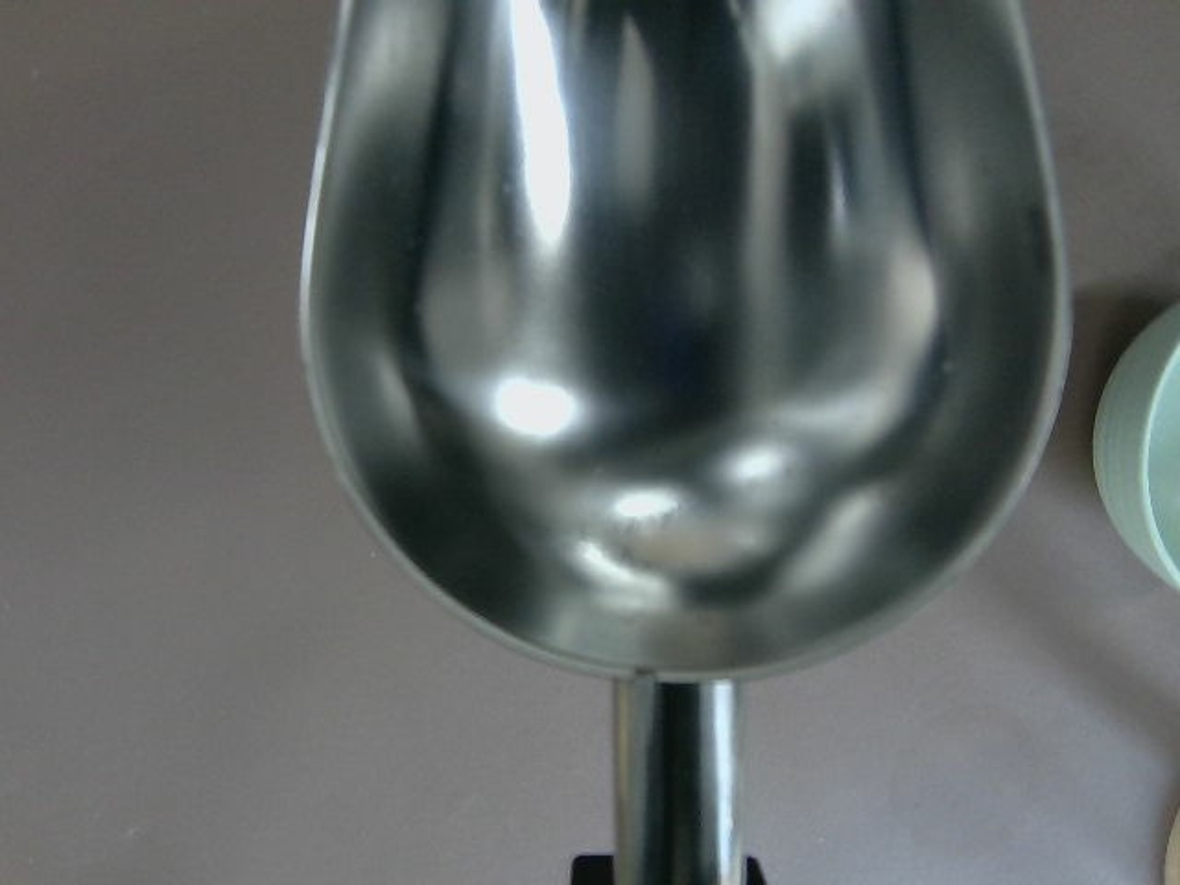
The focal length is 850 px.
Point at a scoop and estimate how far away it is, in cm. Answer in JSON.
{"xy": [686, 294], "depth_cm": 14.9}
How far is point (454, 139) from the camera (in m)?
0.121
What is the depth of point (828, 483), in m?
0.139
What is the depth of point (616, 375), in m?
0.142
